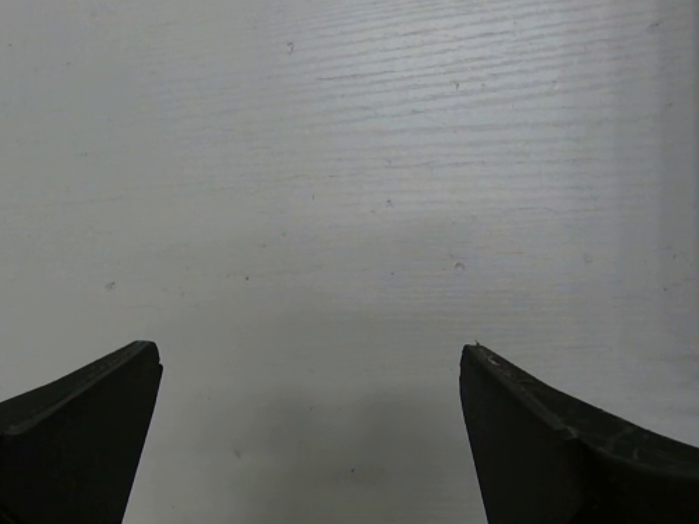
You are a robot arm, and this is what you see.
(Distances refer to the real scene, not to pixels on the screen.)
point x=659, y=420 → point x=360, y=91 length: 7.6 inches.
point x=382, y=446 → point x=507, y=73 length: 6.9 inches.
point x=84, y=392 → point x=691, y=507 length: 3.9 inches.
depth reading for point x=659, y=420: 9.4 inches.
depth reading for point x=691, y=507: 2.1 inches.
